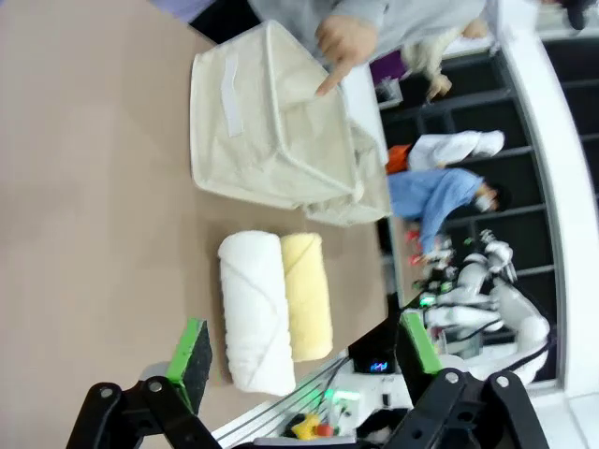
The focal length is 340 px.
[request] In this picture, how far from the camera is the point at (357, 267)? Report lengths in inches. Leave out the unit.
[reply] 37.2
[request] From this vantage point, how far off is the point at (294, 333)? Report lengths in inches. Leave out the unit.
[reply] 20.9
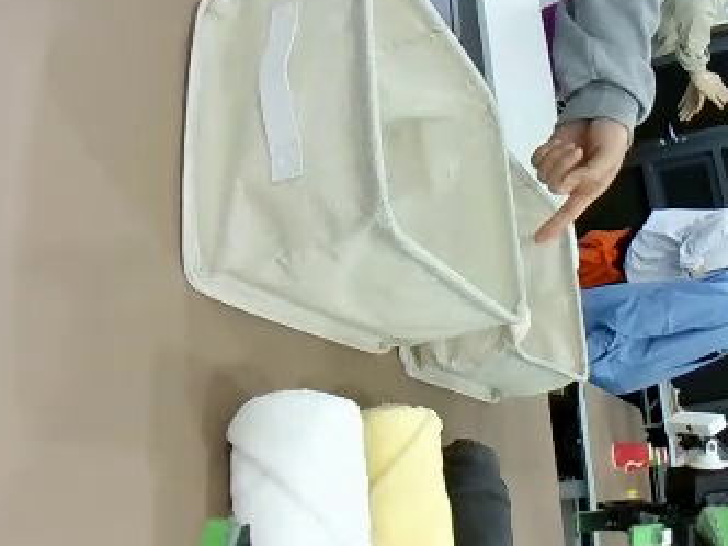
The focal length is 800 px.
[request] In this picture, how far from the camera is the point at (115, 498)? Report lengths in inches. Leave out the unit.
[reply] 15.1
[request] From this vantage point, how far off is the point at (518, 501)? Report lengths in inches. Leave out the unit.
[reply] 38.8
